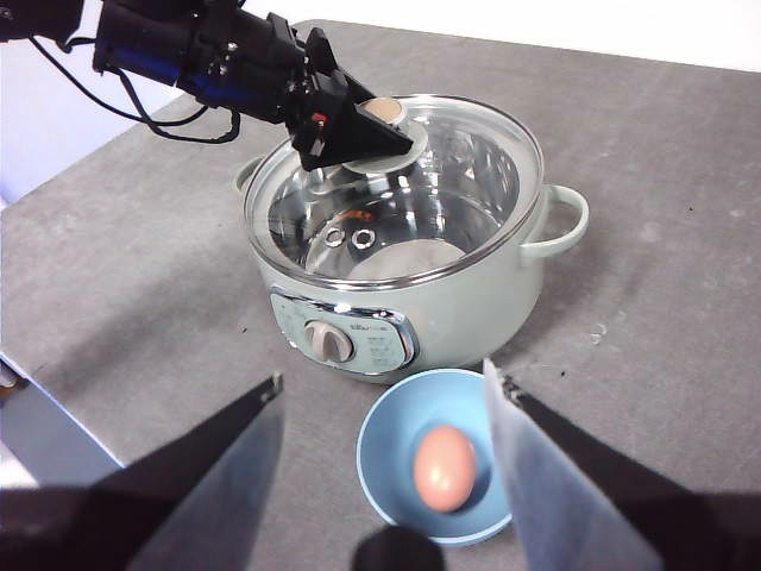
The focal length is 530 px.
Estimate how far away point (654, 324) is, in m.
0.46
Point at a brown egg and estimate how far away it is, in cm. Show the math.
Position in the image: (446, 468)
Edges: (444, 425), (444, 512)
Size in pixels = 512 - 425 = 87 px
Actual size: about 5.7 cm
Distance = focal length * actual size / size in pixels = 530 * 5.7 / 87 = 34.7 cm
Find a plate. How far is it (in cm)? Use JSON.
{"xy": [388, 433], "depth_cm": 38.9}
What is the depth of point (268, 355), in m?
0.50
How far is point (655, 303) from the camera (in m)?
0.47
